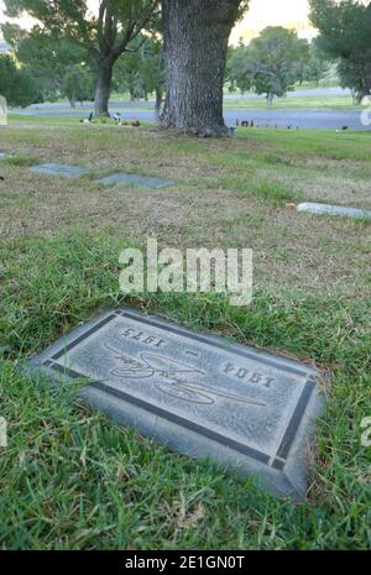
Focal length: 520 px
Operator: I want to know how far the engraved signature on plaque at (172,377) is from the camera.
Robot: 103.4 centimetres
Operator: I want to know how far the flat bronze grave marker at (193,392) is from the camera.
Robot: 102.6 centimetres
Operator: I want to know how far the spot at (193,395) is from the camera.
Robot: 102.4 centimetres
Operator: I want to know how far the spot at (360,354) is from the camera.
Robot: 105.0 centimetres
